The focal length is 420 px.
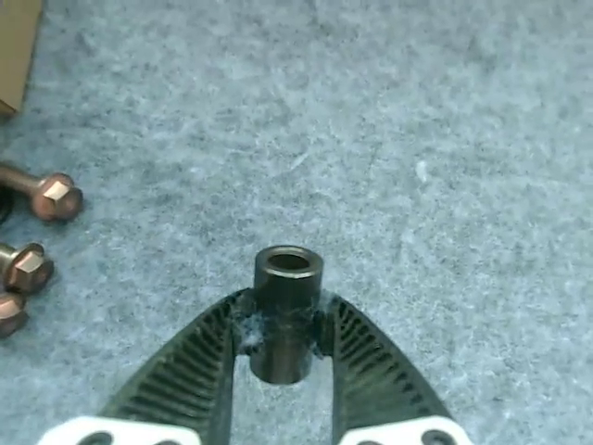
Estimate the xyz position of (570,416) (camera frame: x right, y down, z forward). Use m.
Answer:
(0.105, 0.077, 0.166)

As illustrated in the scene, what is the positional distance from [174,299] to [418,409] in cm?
11.7

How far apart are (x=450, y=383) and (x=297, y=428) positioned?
0.208 feet

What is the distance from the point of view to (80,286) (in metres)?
0.17

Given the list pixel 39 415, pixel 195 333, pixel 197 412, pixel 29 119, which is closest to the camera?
pixel 197 412

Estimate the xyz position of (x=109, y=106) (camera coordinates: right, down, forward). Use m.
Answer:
(-0.087, -0.051, 0.185)

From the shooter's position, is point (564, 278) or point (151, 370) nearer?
point (151, 370)

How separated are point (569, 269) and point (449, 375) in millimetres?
68

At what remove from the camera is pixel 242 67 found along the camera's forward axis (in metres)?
0.19

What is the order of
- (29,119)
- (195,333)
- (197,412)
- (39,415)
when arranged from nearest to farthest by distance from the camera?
(197,412), (195,333), (39,415), (29,119)

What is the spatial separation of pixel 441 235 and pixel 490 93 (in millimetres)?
69

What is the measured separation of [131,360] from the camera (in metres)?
0.17

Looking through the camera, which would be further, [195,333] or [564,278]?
[564,278]

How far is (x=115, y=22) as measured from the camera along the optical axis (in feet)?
0.63

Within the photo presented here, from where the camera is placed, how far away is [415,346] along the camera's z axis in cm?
17.0

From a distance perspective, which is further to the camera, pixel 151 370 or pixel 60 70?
pixel 60 70

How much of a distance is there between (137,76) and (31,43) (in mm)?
48

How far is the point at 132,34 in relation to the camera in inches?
7.50

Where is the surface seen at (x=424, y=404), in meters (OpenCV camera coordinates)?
(0.023, 0.036, 0.083)

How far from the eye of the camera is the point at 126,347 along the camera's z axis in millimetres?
167

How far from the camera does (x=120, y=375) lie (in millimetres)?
166

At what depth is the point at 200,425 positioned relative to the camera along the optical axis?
0.256 ft

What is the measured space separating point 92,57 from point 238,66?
66 millimetres
